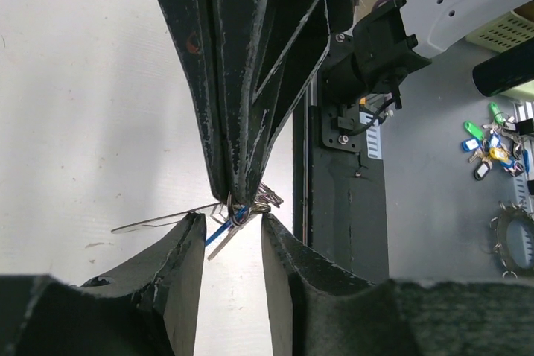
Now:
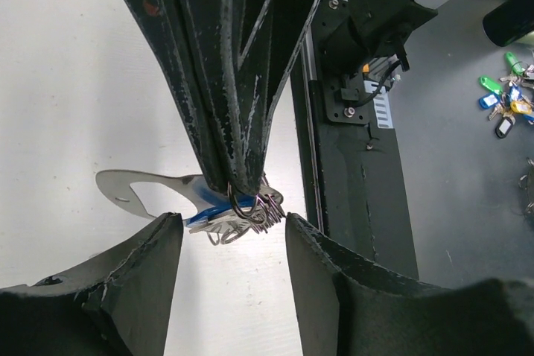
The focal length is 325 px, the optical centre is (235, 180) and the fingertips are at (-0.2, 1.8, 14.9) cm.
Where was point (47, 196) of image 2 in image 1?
[53, 184]
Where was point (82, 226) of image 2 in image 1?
[83, 216]
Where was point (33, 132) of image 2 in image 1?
[47, 122]
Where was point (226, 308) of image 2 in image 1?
[208, 311]
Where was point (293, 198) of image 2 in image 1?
[282, 213]
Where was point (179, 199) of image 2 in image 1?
[177, 201]
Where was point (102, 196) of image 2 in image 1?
[105, 190]
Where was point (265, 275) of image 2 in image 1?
[249, 283]
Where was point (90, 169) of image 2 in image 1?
[97, 163]
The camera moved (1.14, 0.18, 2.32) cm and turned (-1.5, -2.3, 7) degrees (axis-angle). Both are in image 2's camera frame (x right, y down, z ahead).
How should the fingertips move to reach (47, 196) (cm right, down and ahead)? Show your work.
Same point in image 1: (53, 184)
Lens distortion: small
Corrected for the turn = (53, 184) rotated by (1.5, 2.3, -7) degrees = (71, 196)
Shift in x = 71 - 47 = 24 px
Pixels from centre = 71 - 235 = -164 px
Depth = (focal length · move right - pixels from centre · move ahead) / shift = (325 · 1.14 - (-164) · 2.32) / 24 = (370.5 - (-380.48)) / 24 = 750.98 / 24 = 31.3 cm
Right of the camera ≈ -18.4 cm
Down from the camera ≈ 1.6 cm
From the fingertips = (right, down, depth) - fingertips = (-18.4, 1.6, 31.3) - (-0.2, 1.8, 14.9) = (-18.2, -0.2, 16.4) cm
Between the fingers? no
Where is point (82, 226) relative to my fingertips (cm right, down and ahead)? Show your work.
Same point in image 1: (83, 216)
Lens distortion: small
Corrected for the turn = (83, 216) rotated by (1.5, 2.3, -7) degrees = (104, 224)
Shift in x = 104 - 82 = 22 px
Pixels from centre = 104 - 235 = -131 px
Depth = (focal length · move right - pixels from centre · move ahead) / shift = (325 · 1.14 - (-131) · 2.32) / 22 = (370.5 - (-303.92)) / 22 = 674.42 / 22 = 30.7 cm
Right of the camera ≈ -14.6 cm
Down from the camera ≈ 4.3 cm
From the fingertips = (right, down, depth) - fingertips = (-14.6, 4.3, 30.7) - (-0.2, 1.8, 14.9) = (-14.4, 2.5, 15.8) cm
Between the fingers? no
